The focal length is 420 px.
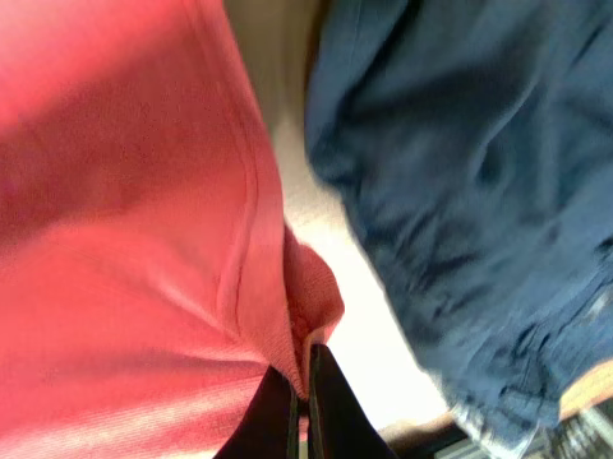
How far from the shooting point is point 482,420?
0.999ft

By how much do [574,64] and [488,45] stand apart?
67 mm

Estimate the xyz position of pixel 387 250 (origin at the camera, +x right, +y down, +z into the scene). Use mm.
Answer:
(46, 12, 235)

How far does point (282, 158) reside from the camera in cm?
25.4

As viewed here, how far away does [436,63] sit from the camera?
0.192 meters

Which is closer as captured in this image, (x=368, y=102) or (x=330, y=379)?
(x=330, y=379)

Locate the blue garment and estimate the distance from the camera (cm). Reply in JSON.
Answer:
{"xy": [508, 166], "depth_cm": 20.4}

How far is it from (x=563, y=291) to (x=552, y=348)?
0.056m

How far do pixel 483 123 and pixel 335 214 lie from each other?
11.3 cm

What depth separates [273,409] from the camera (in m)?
0.065

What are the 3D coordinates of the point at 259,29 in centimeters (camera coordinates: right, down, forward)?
(-2.5, -10.9, 22.4)

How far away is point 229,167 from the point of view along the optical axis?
20.4 centimetres

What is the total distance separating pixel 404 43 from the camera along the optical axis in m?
0.197

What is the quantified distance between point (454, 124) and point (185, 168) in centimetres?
13.0

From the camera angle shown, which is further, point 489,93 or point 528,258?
point 528,258

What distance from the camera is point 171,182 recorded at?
7.95 inches

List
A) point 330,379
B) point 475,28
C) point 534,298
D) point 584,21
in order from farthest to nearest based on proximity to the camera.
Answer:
1. point 534,298
2. point 584,21
3. point 475,28
4. point 330,379

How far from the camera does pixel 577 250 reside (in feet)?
0.821
